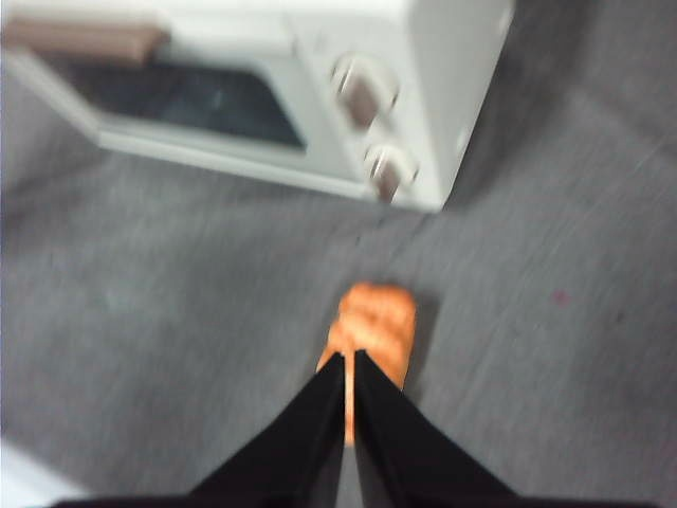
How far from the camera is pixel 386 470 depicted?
0.078 m

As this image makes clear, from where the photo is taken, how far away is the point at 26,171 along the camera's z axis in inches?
21.14

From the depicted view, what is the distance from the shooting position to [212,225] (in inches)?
17.15

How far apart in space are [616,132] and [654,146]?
0.028 meters

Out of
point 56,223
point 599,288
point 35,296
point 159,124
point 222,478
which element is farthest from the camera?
point 56,223

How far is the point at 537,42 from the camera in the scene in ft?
1.412

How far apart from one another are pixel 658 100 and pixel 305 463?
420 mm

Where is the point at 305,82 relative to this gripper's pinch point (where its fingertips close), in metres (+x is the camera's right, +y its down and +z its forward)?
(-0.025, -0.126, 0.147)

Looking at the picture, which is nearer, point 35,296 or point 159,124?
point 159,124

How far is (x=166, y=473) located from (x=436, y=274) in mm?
245

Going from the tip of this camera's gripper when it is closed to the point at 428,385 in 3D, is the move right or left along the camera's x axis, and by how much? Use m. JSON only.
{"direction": "right", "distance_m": 0.055}

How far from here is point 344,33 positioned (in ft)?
0.735

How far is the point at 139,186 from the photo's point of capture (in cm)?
48.2

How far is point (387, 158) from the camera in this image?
0.305 m

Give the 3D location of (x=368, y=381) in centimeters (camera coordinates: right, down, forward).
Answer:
(0.5, 2.8, 10.2)

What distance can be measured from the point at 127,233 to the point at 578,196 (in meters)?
0.396

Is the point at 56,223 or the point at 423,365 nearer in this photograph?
the point at 423,365

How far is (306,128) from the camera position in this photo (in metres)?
0.318

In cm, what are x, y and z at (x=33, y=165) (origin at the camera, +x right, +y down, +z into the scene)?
(-35.3, -9.8, 53.9)

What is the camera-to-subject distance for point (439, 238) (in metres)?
0.372

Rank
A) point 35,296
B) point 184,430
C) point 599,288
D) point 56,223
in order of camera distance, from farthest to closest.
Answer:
point 56,223
point 35,296
point 184,430
point 599,288

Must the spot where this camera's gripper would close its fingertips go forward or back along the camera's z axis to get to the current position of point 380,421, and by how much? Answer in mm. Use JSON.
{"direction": "back", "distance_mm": 37}

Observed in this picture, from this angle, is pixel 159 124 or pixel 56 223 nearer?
pixel 159 124

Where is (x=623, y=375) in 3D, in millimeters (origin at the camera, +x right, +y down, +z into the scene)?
(173, 77, 300)

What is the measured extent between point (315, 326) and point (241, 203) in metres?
0.144

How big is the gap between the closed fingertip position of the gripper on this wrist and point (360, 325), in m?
0.206

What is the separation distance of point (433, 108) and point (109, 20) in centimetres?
19.1
